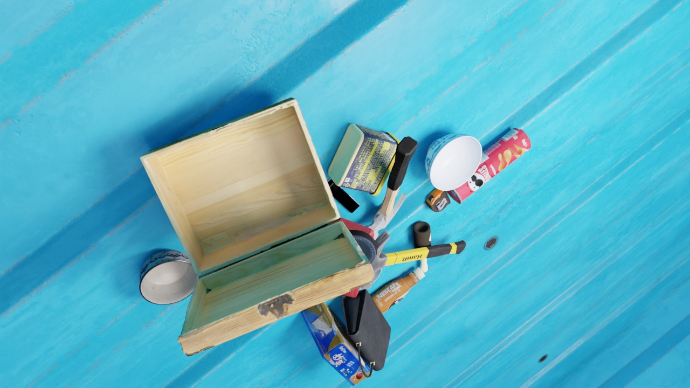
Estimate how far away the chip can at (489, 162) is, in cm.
125.4
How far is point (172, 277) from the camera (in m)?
0.97
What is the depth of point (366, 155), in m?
1.02
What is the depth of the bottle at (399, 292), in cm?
138.4
